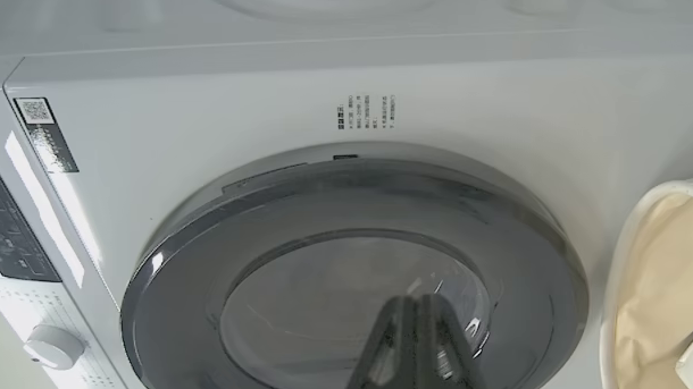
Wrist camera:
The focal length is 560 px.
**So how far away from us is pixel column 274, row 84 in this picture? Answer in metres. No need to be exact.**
Roughly 0.43 metres.

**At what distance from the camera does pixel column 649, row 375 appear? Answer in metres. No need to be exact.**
Roughly 0.56 metres.

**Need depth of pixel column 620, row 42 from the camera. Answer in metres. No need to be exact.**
Roughly 0.44 metres.

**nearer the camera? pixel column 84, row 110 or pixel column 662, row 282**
Pixel column 84, row 110.

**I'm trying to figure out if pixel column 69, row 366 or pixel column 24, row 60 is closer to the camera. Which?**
Pixel column 24, row 60.

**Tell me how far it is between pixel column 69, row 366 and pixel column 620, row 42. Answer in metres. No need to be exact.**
Roughly 0.64 metres.

